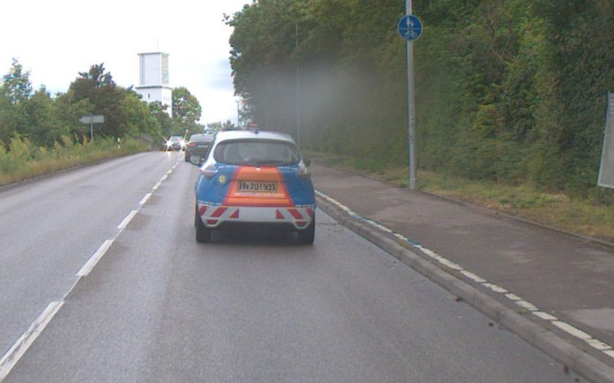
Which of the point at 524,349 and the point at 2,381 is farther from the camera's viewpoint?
the point at 524,349

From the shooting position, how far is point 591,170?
69.1ft

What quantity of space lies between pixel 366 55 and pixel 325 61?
10070mm

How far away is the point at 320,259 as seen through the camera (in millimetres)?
15009

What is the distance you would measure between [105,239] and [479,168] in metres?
14.7

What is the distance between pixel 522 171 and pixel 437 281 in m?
13.0

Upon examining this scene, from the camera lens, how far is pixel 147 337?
9.00m

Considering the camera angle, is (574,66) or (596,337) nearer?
(596,337)

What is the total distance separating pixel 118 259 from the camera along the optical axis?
568 inches

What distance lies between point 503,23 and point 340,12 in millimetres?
12997

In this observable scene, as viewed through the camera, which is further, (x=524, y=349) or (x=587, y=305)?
(x=587, y=305)

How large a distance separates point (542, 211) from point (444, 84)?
14424 millimetres

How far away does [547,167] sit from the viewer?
23.5m

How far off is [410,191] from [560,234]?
11.8m

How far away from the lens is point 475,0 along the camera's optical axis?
113 ft

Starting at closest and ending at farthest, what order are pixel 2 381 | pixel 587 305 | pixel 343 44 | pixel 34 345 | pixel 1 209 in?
1. pixel 2 381
2. pixel 34 345
3. pixel 587 305
4. pixel 1 209
5. pixel 343 44

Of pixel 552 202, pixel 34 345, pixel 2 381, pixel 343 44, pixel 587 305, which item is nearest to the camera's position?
pixel 2 381

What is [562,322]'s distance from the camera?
9.34 metres

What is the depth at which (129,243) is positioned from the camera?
16.4 metres

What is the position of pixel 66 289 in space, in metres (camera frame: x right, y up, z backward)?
(-2.36, -0.92, -11.57)

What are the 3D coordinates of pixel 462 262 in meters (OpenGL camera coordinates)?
(1.77, -0.76, -13.73)

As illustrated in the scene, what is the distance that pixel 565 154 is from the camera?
22.5 m

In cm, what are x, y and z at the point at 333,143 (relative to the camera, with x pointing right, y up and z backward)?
(128, 224, -5782)
